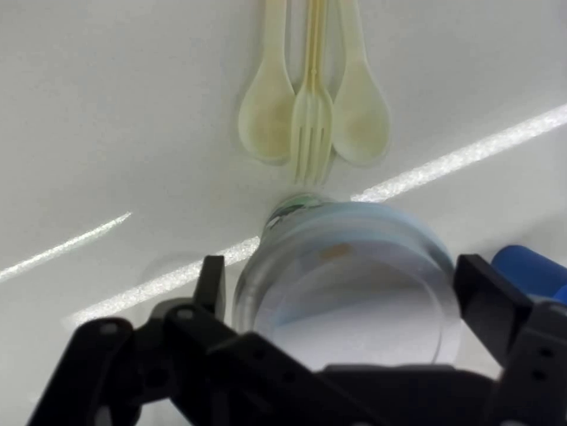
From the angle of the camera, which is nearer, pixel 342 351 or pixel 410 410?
pixel 410 410

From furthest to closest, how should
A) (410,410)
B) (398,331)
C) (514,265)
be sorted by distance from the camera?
1. (514,265)
2. (398,331)
3. (410,410)

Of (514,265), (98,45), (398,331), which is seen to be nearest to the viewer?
(398,331)

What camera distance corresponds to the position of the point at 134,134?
0.257 m

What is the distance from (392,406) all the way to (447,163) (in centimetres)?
21.3

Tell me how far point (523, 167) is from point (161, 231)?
0.749 feet

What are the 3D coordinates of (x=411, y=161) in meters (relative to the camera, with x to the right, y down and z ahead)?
(0.078, -0.032, 0.271)

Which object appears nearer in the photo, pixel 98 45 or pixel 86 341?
pixel 86 341

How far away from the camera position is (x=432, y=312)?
6.10 inches

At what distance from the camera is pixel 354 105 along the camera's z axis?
25.1 cm

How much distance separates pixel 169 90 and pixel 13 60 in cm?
9.1

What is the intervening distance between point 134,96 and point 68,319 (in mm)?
154

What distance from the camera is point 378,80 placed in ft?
0.846

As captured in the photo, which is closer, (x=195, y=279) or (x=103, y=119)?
(x=103, y=119)

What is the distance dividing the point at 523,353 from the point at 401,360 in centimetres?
7.0

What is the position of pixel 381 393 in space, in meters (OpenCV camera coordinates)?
(0.020, 0.037, 0.090)

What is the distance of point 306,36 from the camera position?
24.8 cm

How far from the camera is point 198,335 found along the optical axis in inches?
4.13

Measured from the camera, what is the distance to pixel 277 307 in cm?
15.1

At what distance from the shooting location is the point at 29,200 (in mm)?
262

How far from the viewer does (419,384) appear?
93 millimetres

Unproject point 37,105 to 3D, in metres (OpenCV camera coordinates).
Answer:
(-0.146, -0.064, 0.250)

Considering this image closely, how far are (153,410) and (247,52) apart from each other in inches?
9.77
